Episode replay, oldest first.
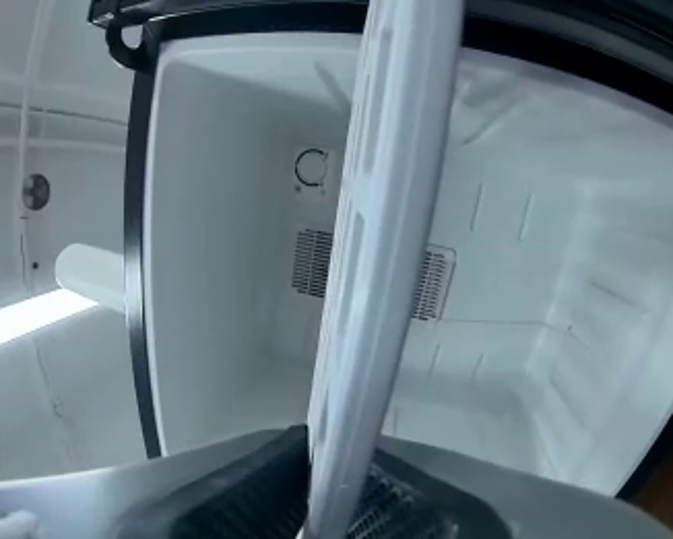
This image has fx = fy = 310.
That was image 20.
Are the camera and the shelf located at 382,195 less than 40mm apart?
No.
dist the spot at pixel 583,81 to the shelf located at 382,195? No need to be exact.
161mm.
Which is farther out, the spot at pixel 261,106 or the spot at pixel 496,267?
The spot at pixel 496,267.
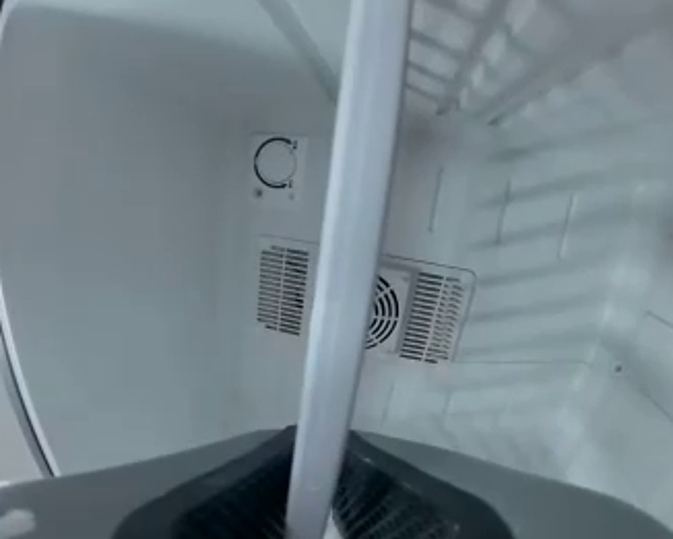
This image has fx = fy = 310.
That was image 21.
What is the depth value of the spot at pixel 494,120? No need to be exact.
203mm.
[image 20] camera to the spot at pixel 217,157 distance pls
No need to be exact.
243mm.
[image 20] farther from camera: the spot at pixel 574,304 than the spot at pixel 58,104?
No.
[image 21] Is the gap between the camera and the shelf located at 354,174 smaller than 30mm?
No.
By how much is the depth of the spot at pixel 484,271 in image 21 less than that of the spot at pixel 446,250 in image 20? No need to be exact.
102mm.
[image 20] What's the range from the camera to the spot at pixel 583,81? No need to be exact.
125mm.
